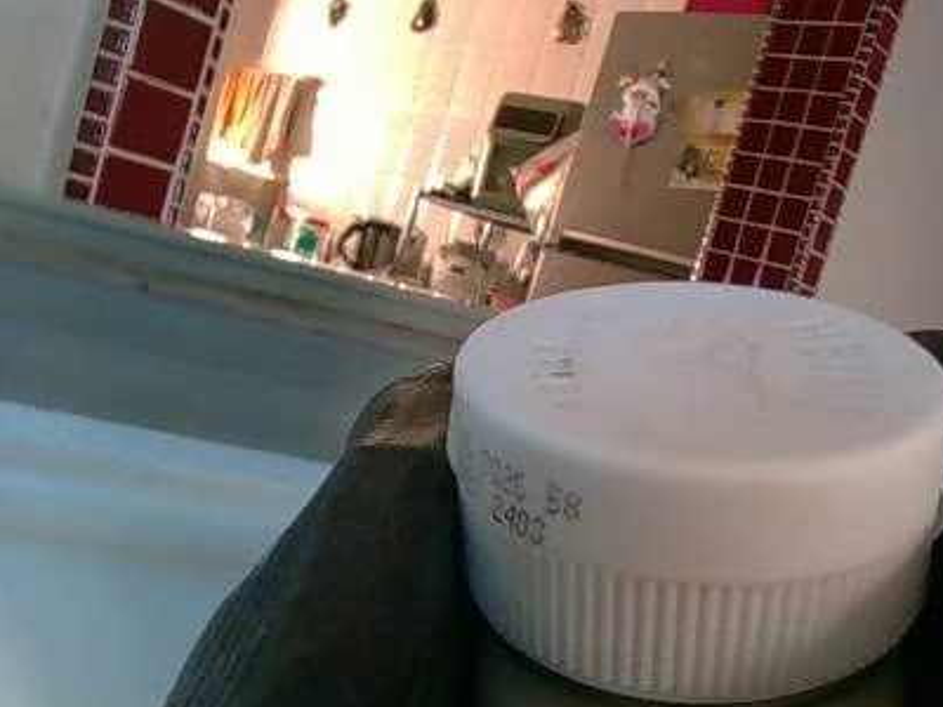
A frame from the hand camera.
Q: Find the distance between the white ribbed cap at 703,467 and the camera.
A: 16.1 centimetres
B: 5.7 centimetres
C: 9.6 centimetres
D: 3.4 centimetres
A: B: 5.7 centimetres
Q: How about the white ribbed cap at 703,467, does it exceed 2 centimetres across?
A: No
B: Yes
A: B: Yes
